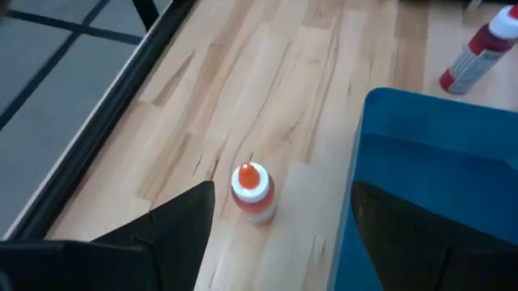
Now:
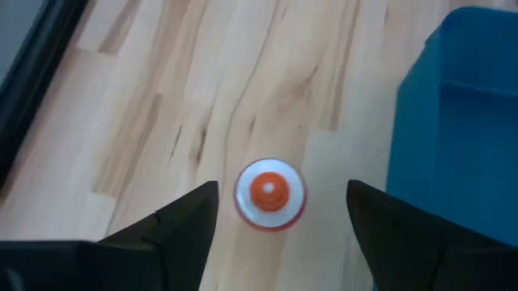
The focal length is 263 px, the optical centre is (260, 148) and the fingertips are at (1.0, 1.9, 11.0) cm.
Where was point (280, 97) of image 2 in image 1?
[272, 139]
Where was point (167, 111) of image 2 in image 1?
[193, 145]
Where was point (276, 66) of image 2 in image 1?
[271, 119]
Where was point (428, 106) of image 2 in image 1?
[357, 145]
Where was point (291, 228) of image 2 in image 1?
[274, 227]
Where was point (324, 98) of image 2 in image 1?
[302, 141]
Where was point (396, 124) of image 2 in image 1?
[351, 161]
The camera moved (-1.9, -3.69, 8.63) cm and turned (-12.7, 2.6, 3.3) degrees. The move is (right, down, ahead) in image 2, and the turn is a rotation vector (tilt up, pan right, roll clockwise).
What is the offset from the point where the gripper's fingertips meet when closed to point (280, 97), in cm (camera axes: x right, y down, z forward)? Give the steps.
Match in image 1: (272, 139)
Lens distortion: small
Corrected for the turn = (272, 139) rotated by (12.7, -2.6, -3.3) degrees = (258, 79)
Shift in x = 258 - 280 = -22 px
Pixels from centre = 258 - 260 = -2 px
Depth = (focal length * move right - pixels from centre * move ahead) / shift = (263 * (-1.9) - (-2) * 8.63) / (-22) = (-499.7 - (-17.26)) / (-22) = -482.44 / (-22) = 21.9 cm
Right of the camera = (x - centre x) * depth / focal length = (280 - 260) * 21.9 / 263 = 1.7 cm
Down from the camera = (y - centre y) * depth / focal length = (97 - 148) * 21.9 / 263 = -4.2 cm
Offset = (right, down, depth) - fingertips = (1.7, -4.2, 21.9) - (1.0, 1.9, 11.0) = (0.7, -6.1, 10.9) cm
Between the fingers? no
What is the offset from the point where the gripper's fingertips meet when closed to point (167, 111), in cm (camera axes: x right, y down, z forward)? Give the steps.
Match in image 1: (193, 145)
Lens distortion: small
Corrected for the turn = (193, 145) rotated by (12.7, -2.6, -3.3) degrees = (176, 90)
Shift in y = 90 - 111 = -21 px
Pixels from centre = 90 - 148 = -58 px
Depth = (focal length * move down - pixels from centre * move ahead) / shift = (263 * (-3.69) - (-58) * 8.63) / (-21) = (-970.47 - (-500.54)) / (-21) = -469.93 / (-21) = 22.4 cm
Right of the camera = (x - centre x) * depth / focal length = (167 - 260) * 22.4 / 263 = -7.9 cm
Down from the camera = (y - centre y) * depth / focal length = (111 - 148) * 22.4 / 263 = -3.2 cm
Offset = (right, down, depth) - fingertips = (-7.9, -3.2, 22.4) - (1.0, 1.9, 11.0) = (-8.9, -5.1, 11.4) cm
Between the fingers? no
